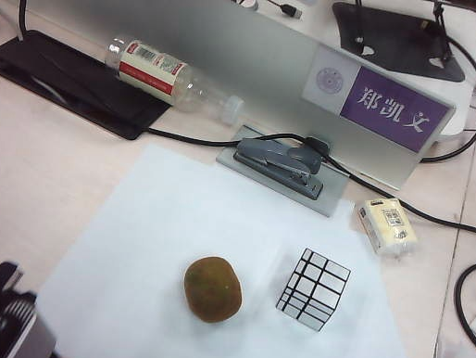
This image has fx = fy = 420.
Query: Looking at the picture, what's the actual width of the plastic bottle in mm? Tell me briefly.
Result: 59 mm, roughly.
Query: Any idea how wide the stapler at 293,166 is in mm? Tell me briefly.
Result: Just about 54 mm.
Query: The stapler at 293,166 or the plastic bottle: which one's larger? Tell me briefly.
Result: my pick is the plastic bottle
